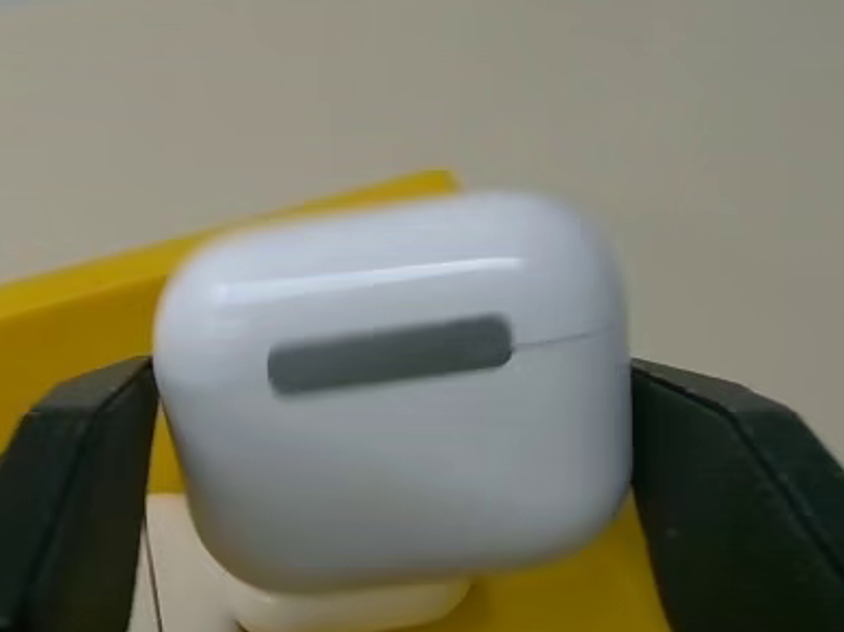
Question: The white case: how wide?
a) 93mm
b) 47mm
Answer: b)

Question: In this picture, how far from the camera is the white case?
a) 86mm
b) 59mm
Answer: a)

